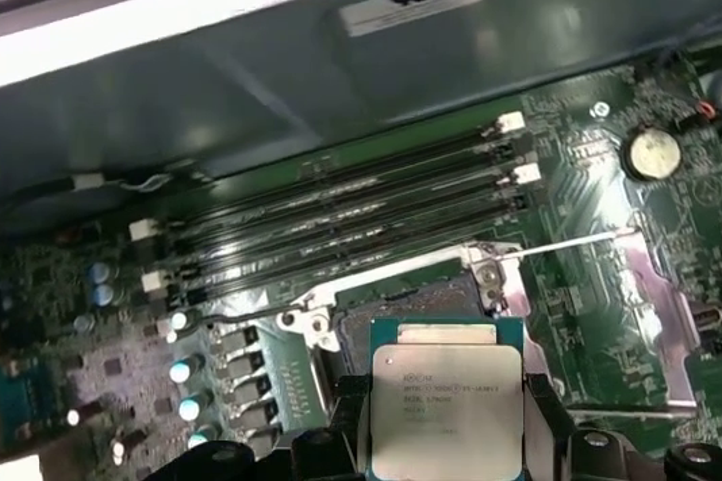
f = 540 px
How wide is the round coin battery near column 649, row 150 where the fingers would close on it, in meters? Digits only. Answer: 0.024
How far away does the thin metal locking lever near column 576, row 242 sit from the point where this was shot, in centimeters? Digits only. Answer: 21.7
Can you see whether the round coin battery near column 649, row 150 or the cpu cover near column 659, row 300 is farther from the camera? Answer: round coin battery
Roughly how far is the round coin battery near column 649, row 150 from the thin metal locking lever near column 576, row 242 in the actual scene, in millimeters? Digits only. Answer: 47
